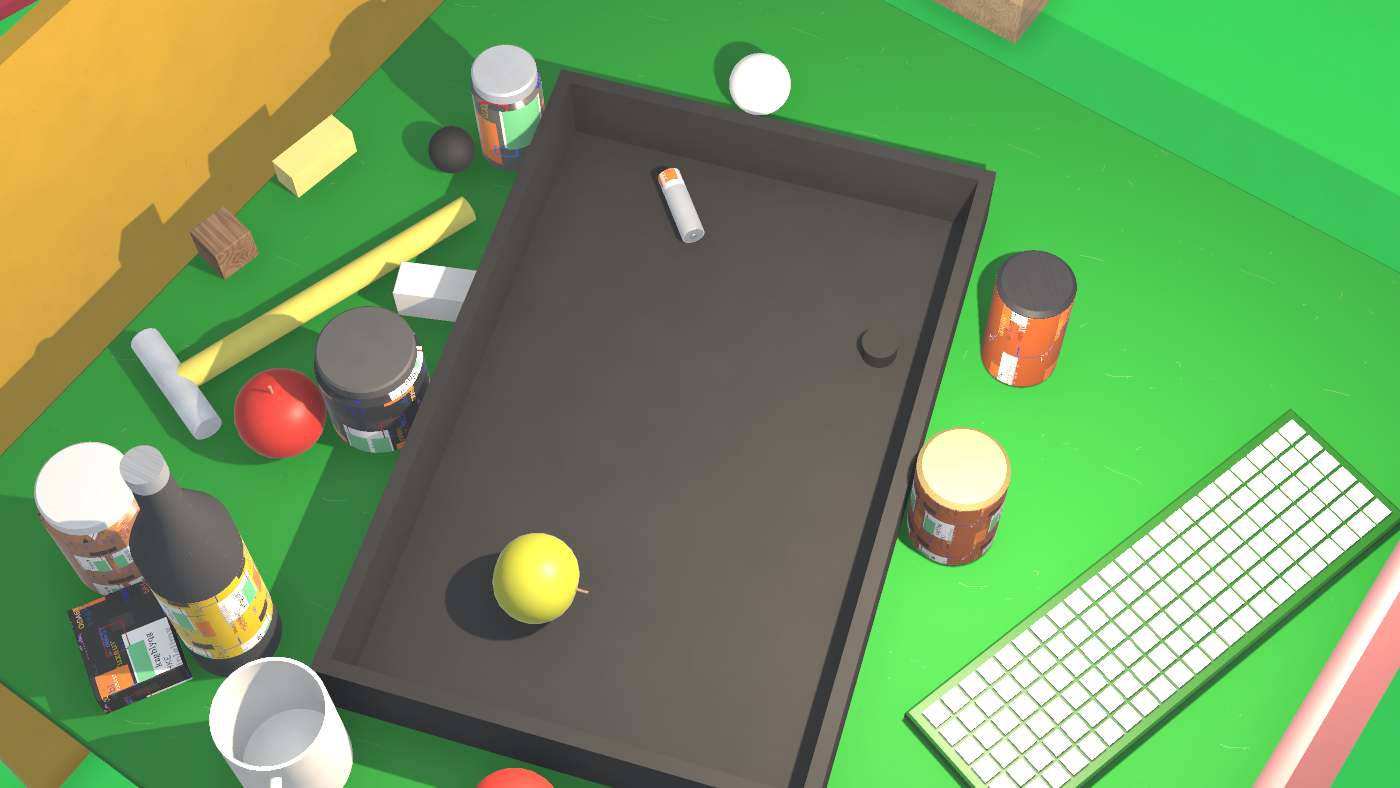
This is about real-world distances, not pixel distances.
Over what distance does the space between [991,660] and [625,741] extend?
297mm

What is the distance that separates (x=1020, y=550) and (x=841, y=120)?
0.459m

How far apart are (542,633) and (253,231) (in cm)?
48.1

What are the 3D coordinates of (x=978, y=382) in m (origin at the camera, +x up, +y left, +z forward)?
(0.010, -0.240, 1.756)

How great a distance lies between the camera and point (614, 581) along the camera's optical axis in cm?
166.6

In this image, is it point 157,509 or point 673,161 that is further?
point 673,161

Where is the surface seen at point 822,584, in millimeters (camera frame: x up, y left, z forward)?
(-156, -100, 1662)

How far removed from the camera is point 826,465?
171.5 cm

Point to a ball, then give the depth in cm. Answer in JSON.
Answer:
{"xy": [759, 84], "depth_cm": 185.1}

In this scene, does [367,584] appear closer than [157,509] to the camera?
No

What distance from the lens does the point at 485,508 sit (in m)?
1.700

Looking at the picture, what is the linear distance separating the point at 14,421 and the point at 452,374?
47.1 centimetres

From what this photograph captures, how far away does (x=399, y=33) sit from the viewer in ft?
6.904

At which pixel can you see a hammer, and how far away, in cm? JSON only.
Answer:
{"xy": [283, 319], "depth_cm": 176.8}

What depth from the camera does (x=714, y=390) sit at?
1.752 m

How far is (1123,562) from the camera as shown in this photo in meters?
1.653

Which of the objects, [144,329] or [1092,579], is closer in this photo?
[1092,579]

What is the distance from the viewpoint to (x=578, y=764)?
1.559 meters

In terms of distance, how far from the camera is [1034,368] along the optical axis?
5.646ft
